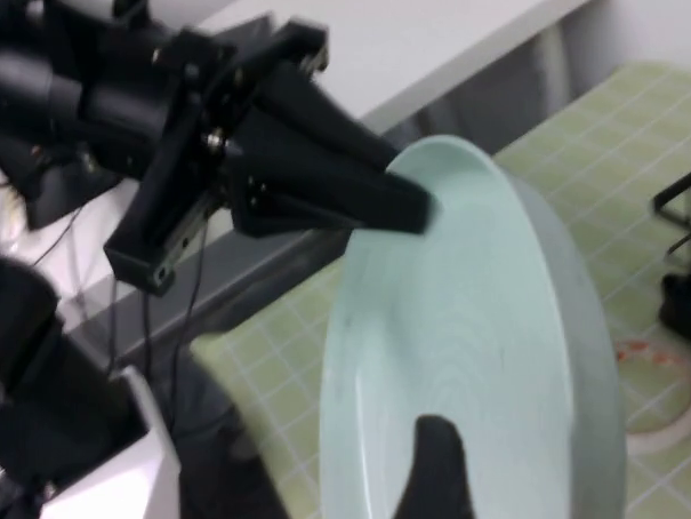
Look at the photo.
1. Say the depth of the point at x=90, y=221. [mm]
835
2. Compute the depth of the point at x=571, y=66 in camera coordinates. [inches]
39.6
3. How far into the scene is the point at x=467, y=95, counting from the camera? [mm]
1254
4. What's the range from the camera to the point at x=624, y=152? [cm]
71.3
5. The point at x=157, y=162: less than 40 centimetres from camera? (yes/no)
Yes
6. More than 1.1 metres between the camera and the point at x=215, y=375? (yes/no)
No
